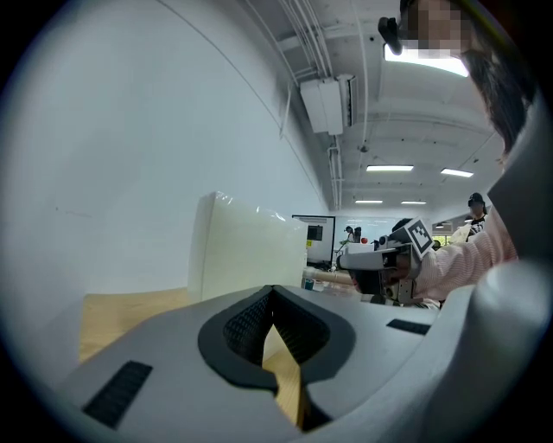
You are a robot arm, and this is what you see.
### Pixel (308,140) closer than pixel (212,130)?
No

### Which one is closer to the lens, pixel (330,223) or pixel (258,145), in this image?
pixel (258,145)

### Quick one: depth of pixel (295,274)? (Unit: centimetres) Digits only.
27.3

### How much distance separates the camera from pixel (371,140)? (Unit: centimetres) Digits only.
221.0

